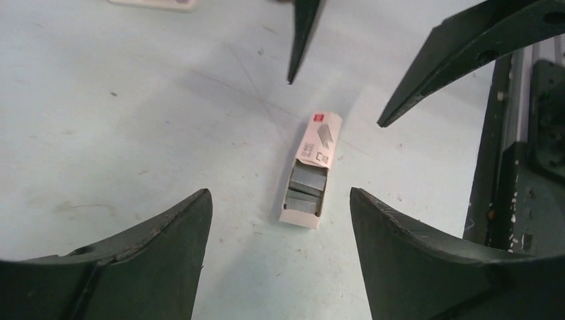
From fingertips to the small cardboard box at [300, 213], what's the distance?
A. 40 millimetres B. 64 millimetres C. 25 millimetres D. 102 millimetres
B
